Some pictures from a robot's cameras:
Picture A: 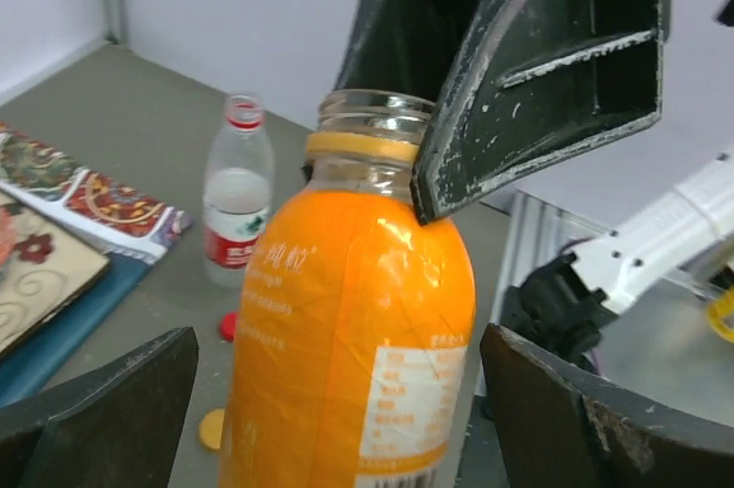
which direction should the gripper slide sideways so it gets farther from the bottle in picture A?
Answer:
Right.
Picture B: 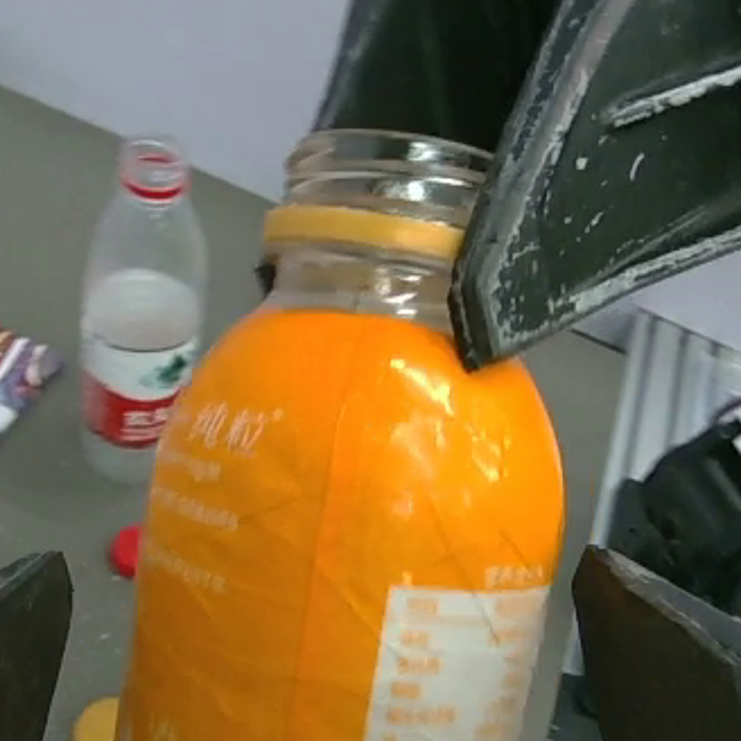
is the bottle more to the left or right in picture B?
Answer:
Left.
